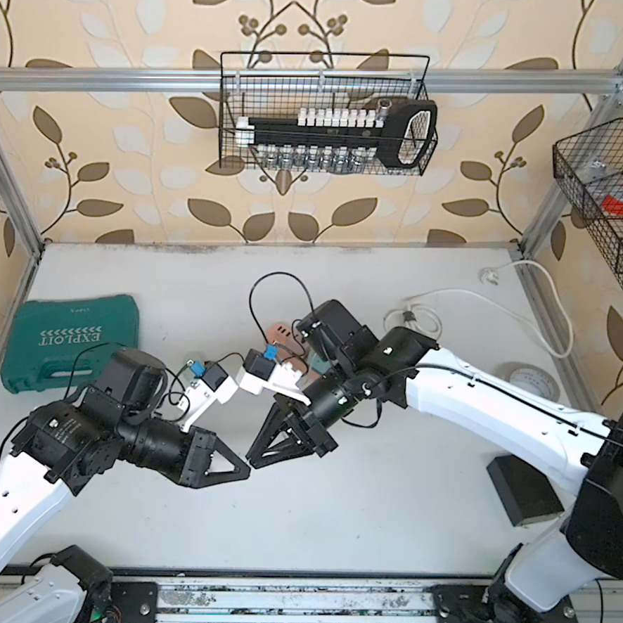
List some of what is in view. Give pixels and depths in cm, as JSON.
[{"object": "green plastic tool case", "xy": [46, 346], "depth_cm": 99.5}, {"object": "black white socket set", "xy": [398, 133], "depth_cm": 85.5}, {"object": "red object in basket", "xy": [613, 204], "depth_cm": 81.7}]
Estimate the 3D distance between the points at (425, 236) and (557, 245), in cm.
28.5
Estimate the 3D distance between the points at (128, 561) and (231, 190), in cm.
74.3
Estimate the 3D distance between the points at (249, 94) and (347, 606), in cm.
85.7
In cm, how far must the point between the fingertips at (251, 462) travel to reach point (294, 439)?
6.5
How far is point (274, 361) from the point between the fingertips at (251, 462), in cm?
13.6
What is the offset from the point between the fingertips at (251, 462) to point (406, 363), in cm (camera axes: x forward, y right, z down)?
-9.4, 16.9, -13.8
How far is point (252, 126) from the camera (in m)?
0.842
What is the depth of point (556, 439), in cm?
46.3
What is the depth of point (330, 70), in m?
0.933
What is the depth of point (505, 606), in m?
0.651
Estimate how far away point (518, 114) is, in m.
1.004
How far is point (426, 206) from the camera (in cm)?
117.3
